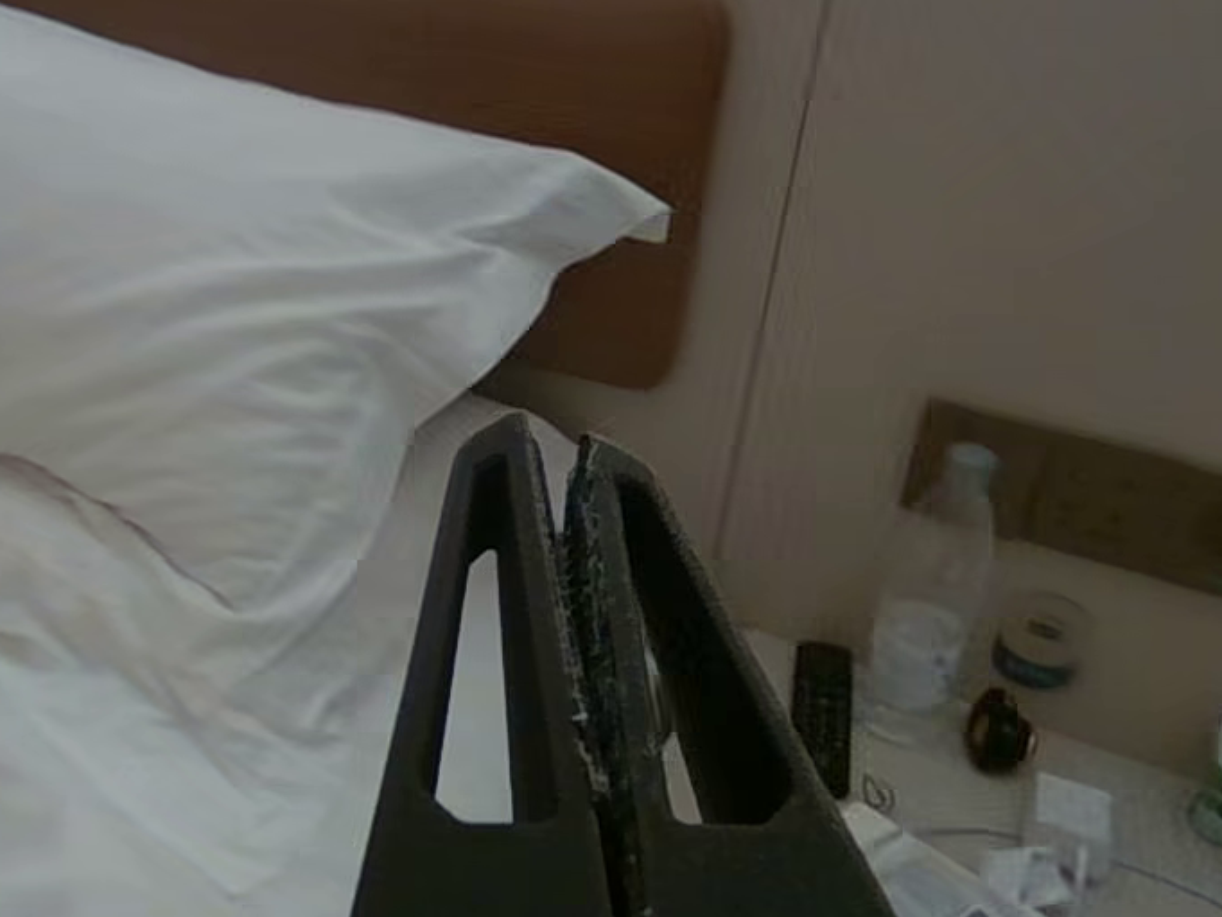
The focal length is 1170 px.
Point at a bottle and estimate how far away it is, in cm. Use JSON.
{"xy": [939, 555], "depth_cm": 80.7}
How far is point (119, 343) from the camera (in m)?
0.773
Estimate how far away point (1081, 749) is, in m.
0.849
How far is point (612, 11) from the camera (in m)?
0.771
